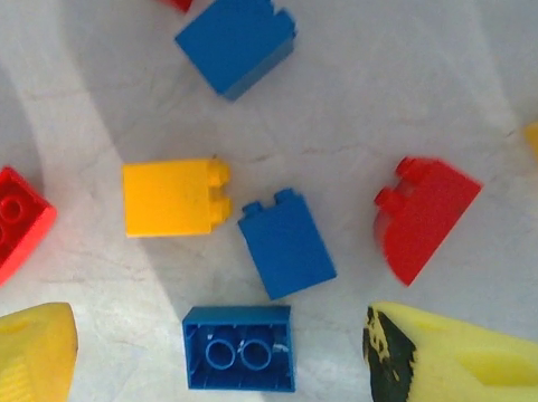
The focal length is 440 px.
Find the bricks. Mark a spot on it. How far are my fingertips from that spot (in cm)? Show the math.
Where the fingertips would meet: pixel (218, 325), depth ~ 9.3 cm
Bricks: pixel (175, 198), depth ~ 18.7 cm
Forward = object depth - fingertip depth = 18.7 - 9.3 = 9.4 cm
Right of the fingertips ~ -1.7 cm
Down from the fingertips ~ -1.9 cm
Total distance = sqrt(forward**2 + right**2 + down**2) = sqrt(9.4**2 + (-1.7)**2 + (-1.9)**2) = 9.7 cm
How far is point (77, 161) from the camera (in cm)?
23.1
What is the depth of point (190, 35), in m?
0.183
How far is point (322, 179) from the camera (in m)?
0.203
